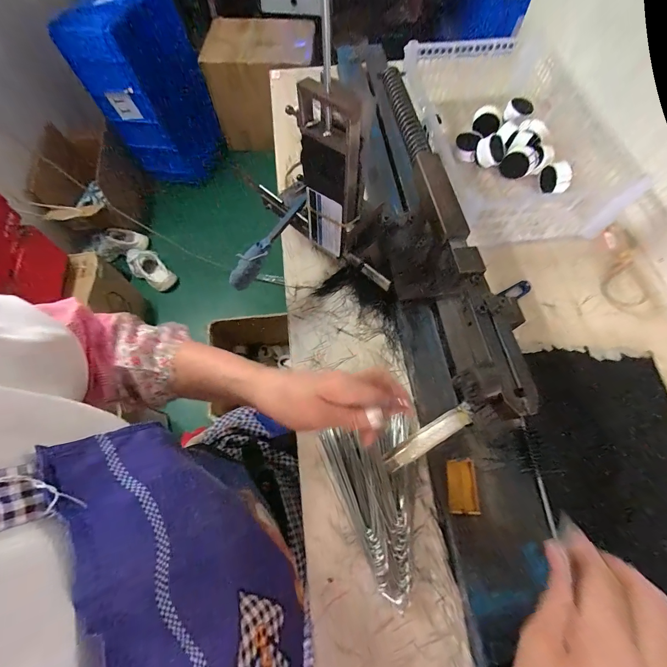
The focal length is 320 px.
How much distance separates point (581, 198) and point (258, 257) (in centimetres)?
46.6

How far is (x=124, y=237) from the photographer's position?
52.82 inches

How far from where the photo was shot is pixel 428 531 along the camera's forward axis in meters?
0.383

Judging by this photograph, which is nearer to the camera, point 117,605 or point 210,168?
point 117,605

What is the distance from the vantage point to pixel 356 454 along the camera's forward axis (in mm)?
395

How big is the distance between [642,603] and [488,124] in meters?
0.710

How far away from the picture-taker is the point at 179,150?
1.004m

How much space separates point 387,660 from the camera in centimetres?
34.0

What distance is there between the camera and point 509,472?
35.8cm

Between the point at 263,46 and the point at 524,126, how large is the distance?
119.7cm

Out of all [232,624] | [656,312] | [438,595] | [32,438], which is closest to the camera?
[32,438]

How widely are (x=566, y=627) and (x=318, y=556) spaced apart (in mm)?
264

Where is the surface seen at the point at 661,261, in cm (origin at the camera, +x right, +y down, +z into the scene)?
(51.6, -11.5, 49.6)

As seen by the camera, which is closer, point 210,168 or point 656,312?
point 656,312

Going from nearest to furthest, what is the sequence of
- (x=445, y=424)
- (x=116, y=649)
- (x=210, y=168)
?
(x=116, y=649) < (x=445, y=424) < (x=210, y=168)

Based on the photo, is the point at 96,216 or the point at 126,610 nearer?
the point at 126,610

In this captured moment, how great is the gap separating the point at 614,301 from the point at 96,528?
0.653 m

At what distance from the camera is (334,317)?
0.488m

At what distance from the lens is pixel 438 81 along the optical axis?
610 mm

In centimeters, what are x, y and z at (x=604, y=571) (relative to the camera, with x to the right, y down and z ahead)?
(15.6, 13.7, 19.0)

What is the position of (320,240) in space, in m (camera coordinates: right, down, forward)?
(-0.017, -0.128, 0.432)

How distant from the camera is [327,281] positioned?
508 millimetres

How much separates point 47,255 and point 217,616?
3.950 ft
